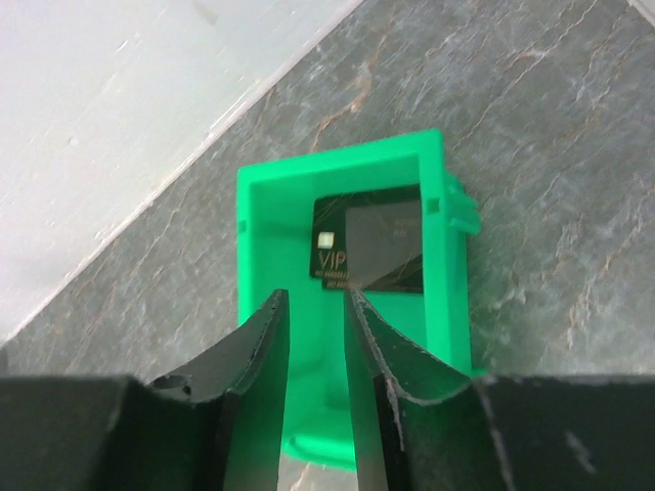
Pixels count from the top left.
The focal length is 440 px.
Would you say the black card is left or right of the gripper? Tell me briefly.
For the black card, it's right.
Would moving the gripper 1.6 in in its pointing direction leave it still before the black card? True or false?
true
